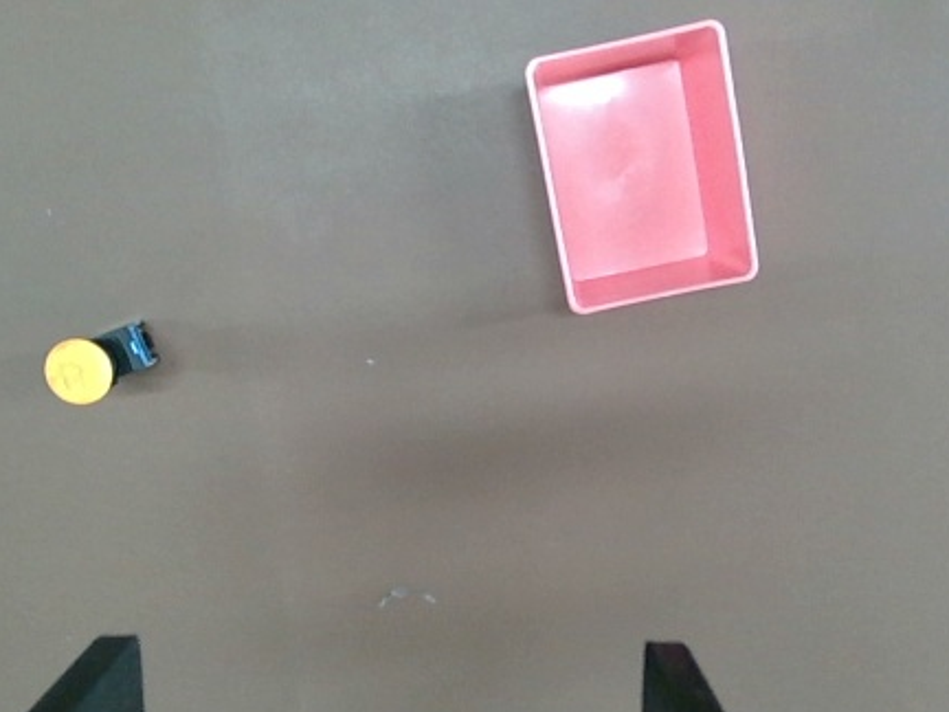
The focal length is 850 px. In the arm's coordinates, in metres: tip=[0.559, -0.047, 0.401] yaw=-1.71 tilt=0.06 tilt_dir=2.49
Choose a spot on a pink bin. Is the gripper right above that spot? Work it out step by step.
Pink bin: at (642, 165)
Going straight down, the gripper lands at: (455, 337)
Error right in the picture ≈ 0.120 m
Error up in the picture ≈ 0.111 m
Picture right, in the arm's axes = (cos(yaw), sin(yaw)) = (cos(-1.71), sin(-1.71)) = (-0.139, -0.990)
Picture up, in the arm's axes = (-sin(yaw), cos(yaw)) = (0.990, -0.139)
Move = error right · picture right + error up · picture up = 0.120 · (-0.139, -0.990) + 0.111 · (0.990, -0.139) = (0.093, -0.134) m
Goal = tip + move = (0.559, -0.047) + (0.093, -0.134) = (0.652, -0.181) m
Length of the move = √(0.093² + (-0.134)²) = 0.163 m
Lined up (within 0.02 m)? 0.163 ≥ 0.02, so no
